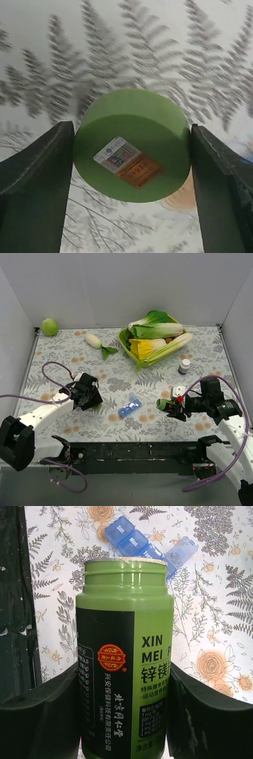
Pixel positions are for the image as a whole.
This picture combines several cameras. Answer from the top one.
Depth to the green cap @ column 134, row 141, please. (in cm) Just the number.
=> 13
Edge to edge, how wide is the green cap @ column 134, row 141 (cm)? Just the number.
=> 5
